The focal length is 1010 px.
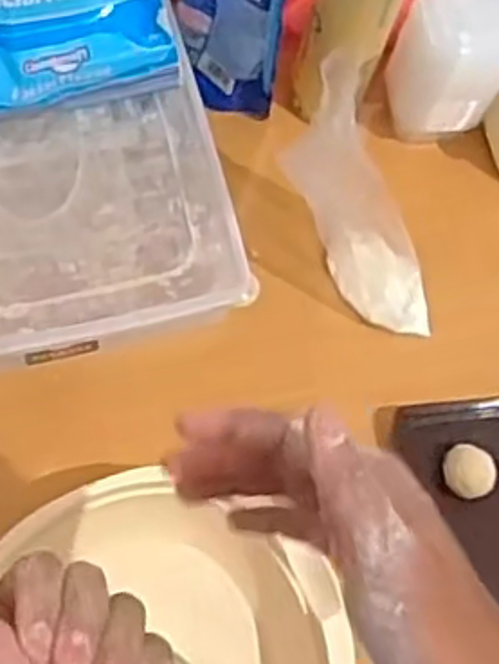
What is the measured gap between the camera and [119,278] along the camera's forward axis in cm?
72.8

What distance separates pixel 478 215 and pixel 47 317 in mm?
355

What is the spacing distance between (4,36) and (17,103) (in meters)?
0.049

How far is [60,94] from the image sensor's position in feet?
2.385

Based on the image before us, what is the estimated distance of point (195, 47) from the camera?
2.760 ft

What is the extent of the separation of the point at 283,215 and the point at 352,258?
2.96 inches

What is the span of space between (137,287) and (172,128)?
0.136 meters

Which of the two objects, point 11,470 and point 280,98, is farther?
point 280,98

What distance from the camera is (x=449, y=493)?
2.468 feet

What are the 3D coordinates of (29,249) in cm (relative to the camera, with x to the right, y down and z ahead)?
(-15.9, -5.9, 72.1)

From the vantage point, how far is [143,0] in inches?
28.36

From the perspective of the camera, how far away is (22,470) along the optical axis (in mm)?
740

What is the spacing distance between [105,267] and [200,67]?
0.225 meters

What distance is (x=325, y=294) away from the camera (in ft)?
2.676

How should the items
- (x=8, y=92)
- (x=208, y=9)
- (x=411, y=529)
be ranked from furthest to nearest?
(x=208, y=9) > (x=8, y=92) > (x=411, y=529)

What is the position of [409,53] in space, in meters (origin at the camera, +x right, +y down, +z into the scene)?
(0.131, -0.227, 0.814)

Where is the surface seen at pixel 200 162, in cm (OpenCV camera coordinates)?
(-3.7, -13.0, 76.7)

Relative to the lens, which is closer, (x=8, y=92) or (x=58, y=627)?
(x=58, y=627)

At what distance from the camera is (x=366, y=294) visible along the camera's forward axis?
0.789 m

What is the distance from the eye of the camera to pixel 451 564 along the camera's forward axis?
37.6 centimetres

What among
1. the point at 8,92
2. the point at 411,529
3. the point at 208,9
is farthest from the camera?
the point at 208,9

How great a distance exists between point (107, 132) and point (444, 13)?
276mm

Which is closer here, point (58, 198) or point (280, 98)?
point (58, 198)
